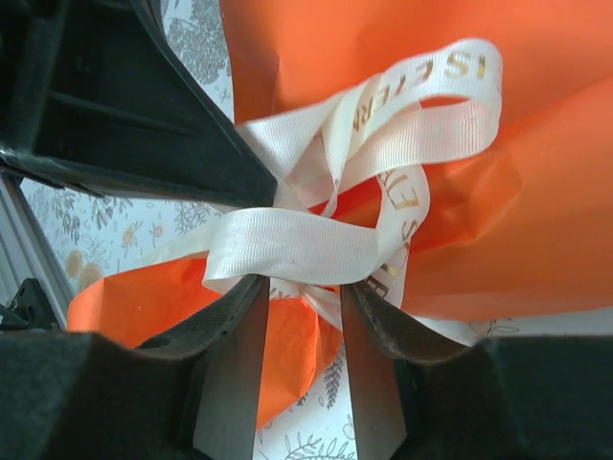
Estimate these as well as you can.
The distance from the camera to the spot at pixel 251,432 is 0.107 meters.
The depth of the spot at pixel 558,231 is 0.116 meters.
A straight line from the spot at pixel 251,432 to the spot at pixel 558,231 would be 0.110 meters long.
